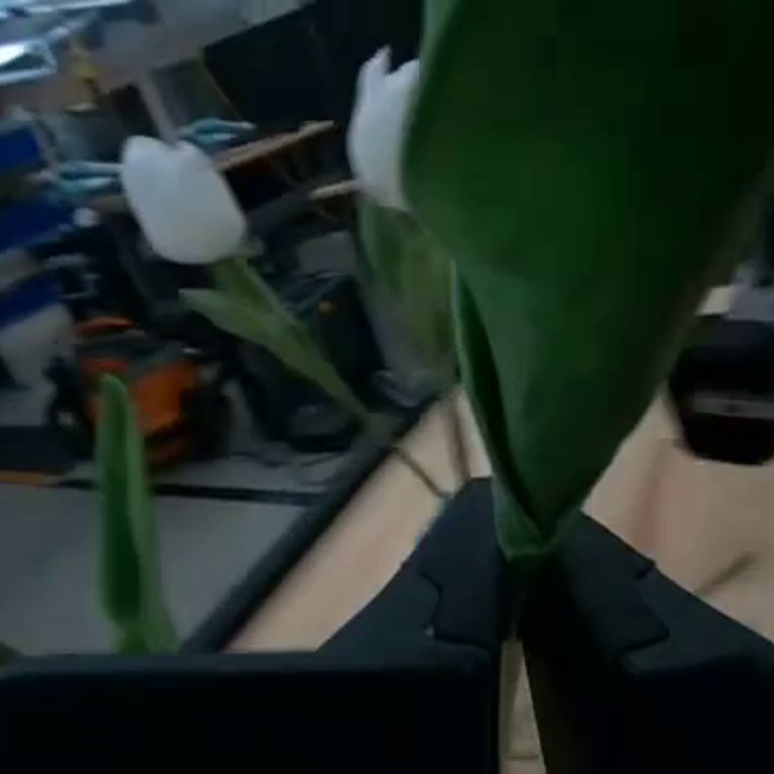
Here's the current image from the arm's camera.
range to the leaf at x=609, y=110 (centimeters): 5
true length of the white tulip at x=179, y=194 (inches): 2
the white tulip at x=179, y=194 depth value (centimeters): 24
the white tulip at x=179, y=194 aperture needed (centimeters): 3
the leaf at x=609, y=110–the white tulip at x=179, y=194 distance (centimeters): 22
